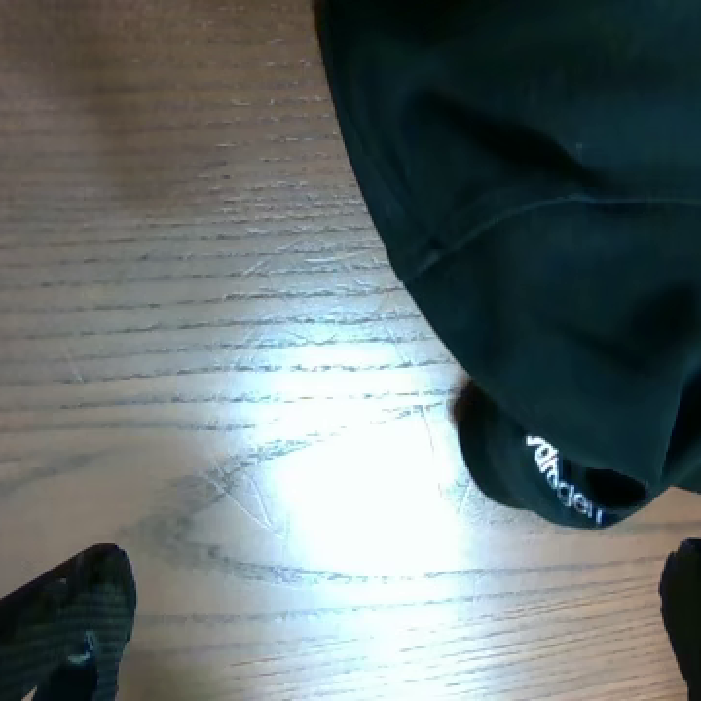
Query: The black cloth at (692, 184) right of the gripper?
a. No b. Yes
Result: b. Yes
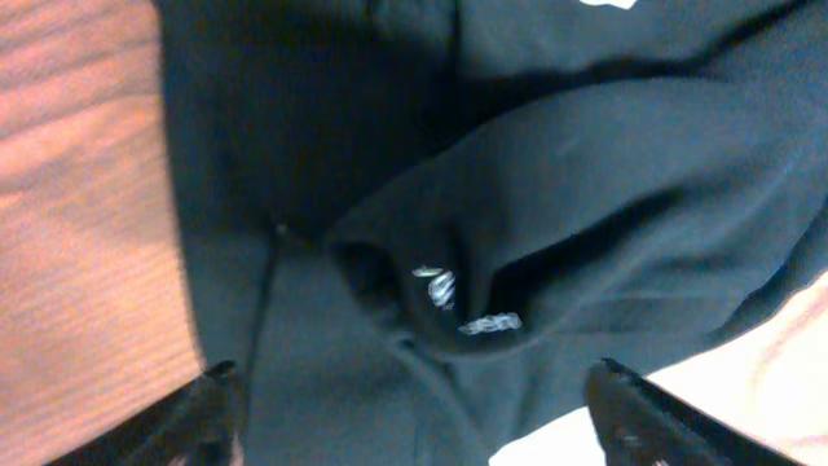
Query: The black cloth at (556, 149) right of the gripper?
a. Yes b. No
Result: a. Yes
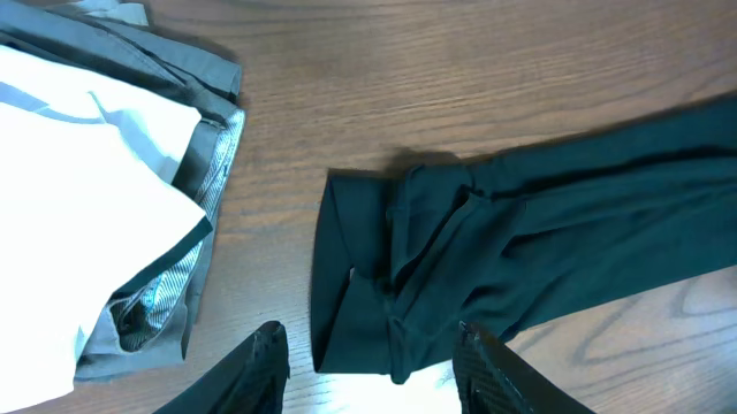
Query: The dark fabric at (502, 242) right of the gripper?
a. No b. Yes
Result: b. Yes
